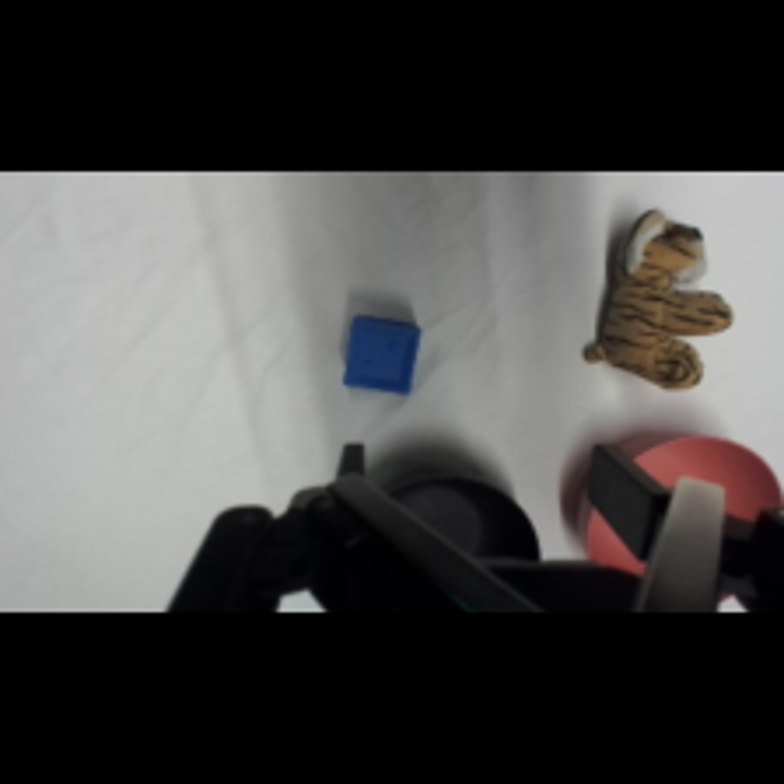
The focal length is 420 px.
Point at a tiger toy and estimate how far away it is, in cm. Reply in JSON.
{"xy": [642, 320], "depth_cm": 33.9}
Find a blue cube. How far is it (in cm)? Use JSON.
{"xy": [383, 355], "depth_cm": 34.8}
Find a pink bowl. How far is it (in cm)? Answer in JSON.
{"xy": [750, 484], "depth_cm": 38.6}
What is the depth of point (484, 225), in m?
0.370
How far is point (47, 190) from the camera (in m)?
0.354
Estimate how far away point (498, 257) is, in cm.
37.6
